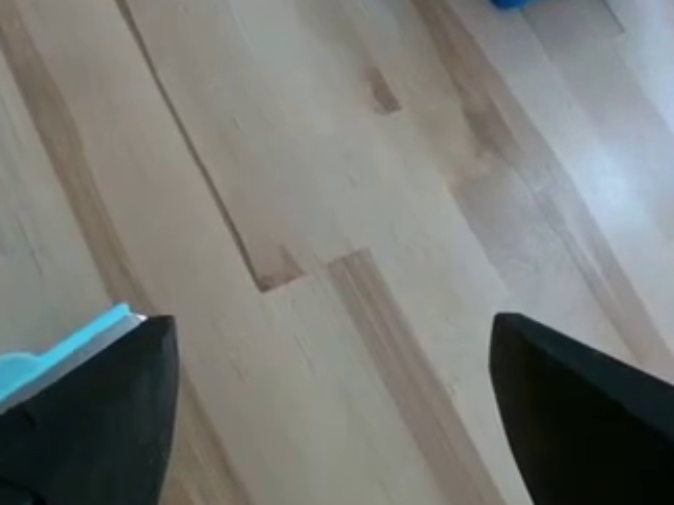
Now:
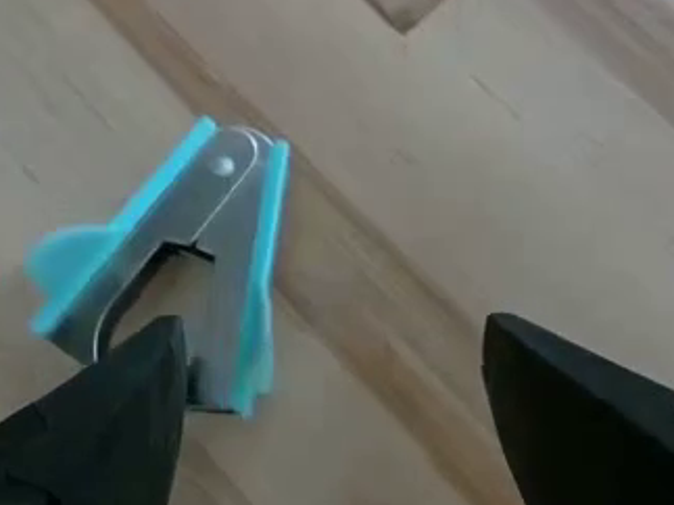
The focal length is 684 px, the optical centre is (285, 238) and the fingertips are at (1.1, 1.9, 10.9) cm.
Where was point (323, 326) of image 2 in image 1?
[165, 501]
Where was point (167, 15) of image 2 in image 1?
[114, 219]
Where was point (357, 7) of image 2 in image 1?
[238, 264]
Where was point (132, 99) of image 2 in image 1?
[69, 268]
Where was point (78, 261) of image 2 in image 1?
[13, 376]
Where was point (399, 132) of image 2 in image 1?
[242, 357]
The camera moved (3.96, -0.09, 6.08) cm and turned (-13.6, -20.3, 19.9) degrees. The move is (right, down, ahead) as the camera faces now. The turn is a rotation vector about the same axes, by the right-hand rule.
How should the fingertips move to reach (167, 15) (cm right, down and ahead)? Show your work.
Match in image 1: (114, 219)
Lens distortion: small
Corrected for the turn = (114, 219) rotated by (13.6, 20.3, -19.9) degrees = (330, 75)
Parallax in x = 330 - 167 = 163 px
Pixels from centre = 330 - 285 = 45 px
Depth = (focal length * move right - pixels from centre * move ahead) / parallax = (684 * 3.96 - 45 * 6.08) / 163 = (2708.64 - 273.6) / 163 = 2435.04 / 163 = 14.9 cm
Right of the camera = (x - centre x) * depth / focal length = (167 - 285) * 14.9 / 684 = -2.6 cm
Down from the camera = (y - centre y) * depth / focal length = (15 - 238) * 14.9 / 684 = -4.9 cm
From the fingertips = (right, down, depth) - fingertips = (-2.6, -4.9, 14.9) - (1.1, 1.9, 10.9) = (-3.7, -6.8, 4.0) cm
Would the fingertips close on that exact spot? no
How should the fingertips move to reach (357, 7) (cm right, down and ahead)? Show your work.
Match in image 1: (238, 264)
Lens distortion: small
Corrected for the turn = (238, 264) rotated by (13.6, 20.3, -19.9) degrees = (466, 71)
Parallax in x = 466 - 357 = 109 px
Pixels from centre = 466 - 285 = 181 px
Depth = (focal length * move right - pixels from centre * move ahead) / parallax = (684 * 3.96 - 181 * 6.08) / 109 = (2708.64 - 1100.48) / 109 = 1608.16 / 109 = 14.8 cm
Right of the camera = (x - centre x) * depth / focal length = (357 - 285) * 14.8 / 684 = 1.6 cm
Down from the camera = (y - centre y) * depth / focal length = (7 - 238) * 14.8 / 684 = -5.0 cm
From the fingertips = (right, down, depth) - fingertips = (1.6, -5.0, 14.8) - (1.1, 1.9, 10.9) = (0.5, -6.9, 3.9) cm
Would the fingertips close on that exact spot? no
